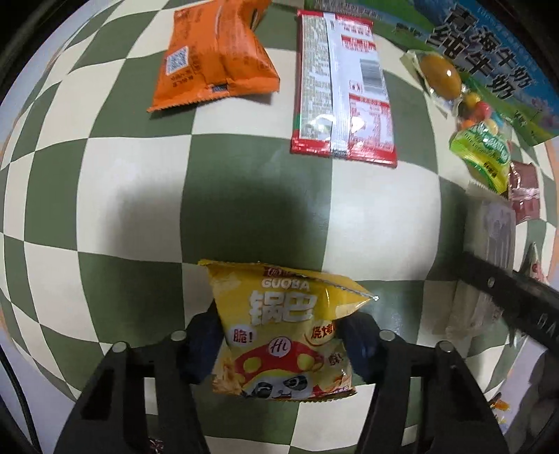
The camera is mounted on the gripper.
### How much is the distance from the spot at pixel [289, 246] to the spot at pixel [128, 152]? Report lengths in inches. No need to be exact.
5 inches

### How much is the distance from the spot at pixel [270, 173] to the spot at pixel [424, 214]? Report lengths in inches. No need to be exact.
4 inches

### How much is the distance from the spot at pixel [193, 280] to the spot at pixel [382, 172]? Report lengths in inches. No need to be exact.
5 inches

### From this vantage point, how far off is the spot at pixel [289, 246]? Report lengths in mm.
113 millimetres

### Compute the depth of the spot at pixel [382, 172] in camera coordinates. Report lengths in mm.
112 millimetres

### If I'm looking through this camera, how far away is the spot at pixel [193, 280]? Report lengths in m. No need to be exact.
0.11 metres

